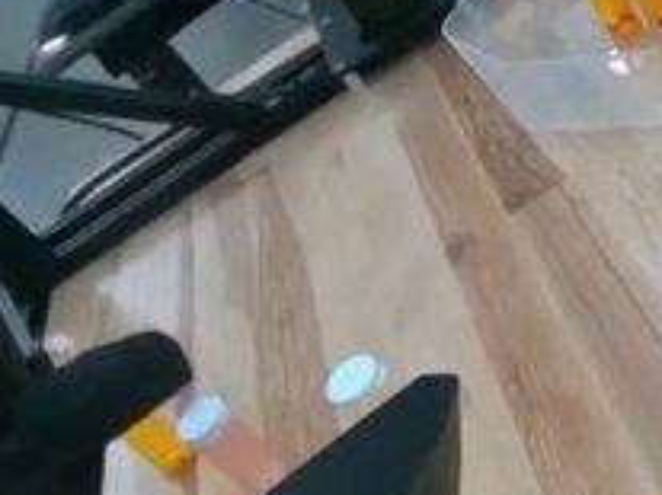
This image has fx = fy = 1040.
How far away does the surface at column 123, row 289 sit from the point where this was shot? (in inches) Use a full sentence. The z-distance from the camera to the surface at column 123, row 289 is 33 inches.
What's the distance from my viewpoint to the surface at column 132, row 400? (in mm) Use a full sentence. The z-distance from the camera to the surface at column 132, row 400 is 418 millimetres.
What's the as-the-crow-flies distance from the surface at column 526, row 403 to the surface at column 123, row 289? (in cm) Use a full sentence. A string stretched from the surface at column 526, row 403 to the surface at column 123, row 289 would measure 45 centimetres.
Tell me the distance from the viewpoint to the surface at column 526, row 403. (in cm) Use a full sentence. Seen from the camera, the surface at column 526, row 403 lies at a depth of 47 centimetres.
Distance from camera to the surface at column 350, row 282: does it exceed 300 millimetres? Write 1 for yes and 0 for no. 1
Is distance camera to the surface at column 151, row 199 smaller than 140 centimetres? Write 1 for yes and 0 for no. 1
